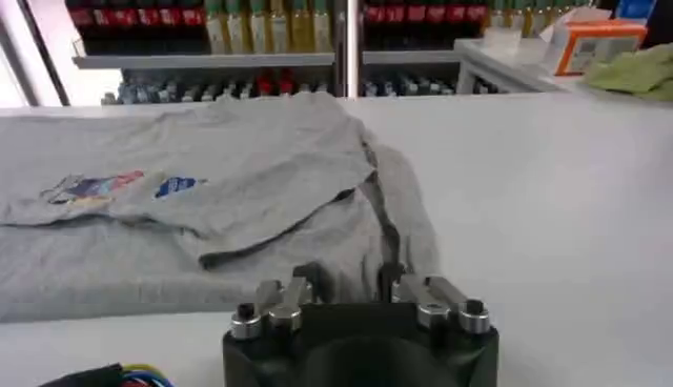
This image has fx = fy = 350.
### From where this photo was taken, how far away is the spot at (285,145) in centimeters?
39.3

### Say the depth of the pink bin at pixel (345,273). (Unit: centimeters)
pink bin not visible

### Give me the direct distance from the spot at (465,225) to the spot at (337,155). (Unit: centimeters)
14.1

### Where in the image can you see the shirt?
(211,179)

